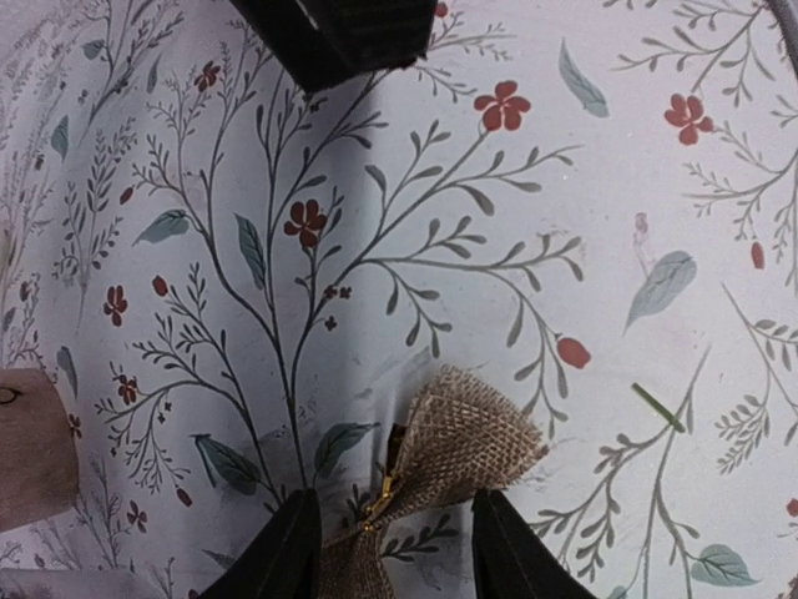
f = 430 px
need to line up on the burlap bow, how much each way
20 millimetres right; 1 millimetre up
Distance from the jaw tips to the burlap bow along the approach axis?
~22 millimetres
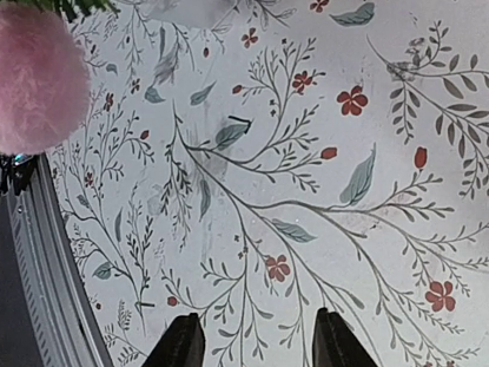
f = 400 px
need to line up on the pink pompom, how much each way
71 millimetres left; 55 millimetres up
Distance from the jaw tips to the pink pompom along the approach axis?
~43 millimetres
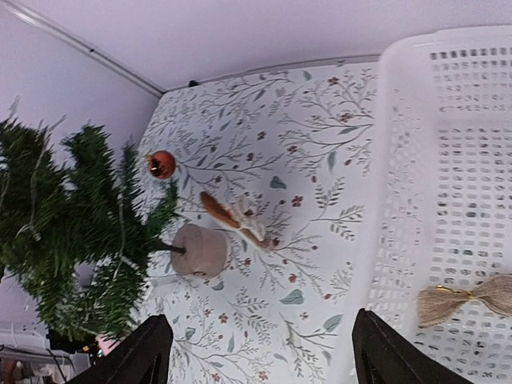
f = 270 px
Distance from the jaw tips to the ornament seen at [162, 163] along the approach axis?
~333 millimetres
